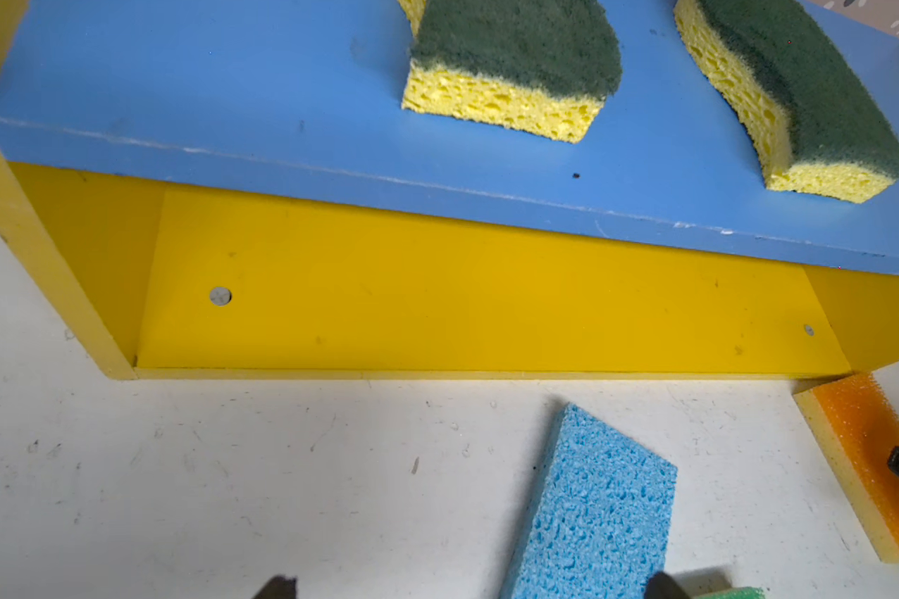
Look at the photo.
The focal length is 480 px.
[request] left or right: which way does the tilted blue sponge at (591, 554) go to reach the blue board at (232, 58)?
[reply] left
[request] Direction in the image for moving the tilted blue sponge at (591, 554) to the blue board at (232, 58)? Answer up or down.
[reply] up
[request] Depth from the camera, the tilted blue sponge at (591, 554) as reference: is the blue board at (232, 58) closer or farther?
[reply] closer
